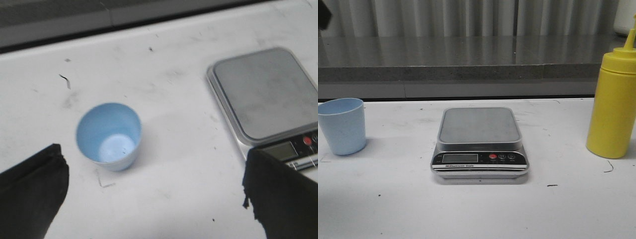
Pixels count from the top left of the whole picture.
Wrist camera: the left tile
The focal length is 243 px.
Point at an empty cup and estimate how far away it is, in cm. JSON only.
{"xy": [109, 136], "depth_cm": 35.7}
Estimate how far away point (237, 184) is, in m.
0.336
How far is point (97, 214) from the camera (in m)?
0.313
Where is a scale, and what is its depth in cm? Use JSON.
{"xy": [268, 95], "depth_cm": 35.9}
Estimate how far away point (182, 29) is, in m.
0.466
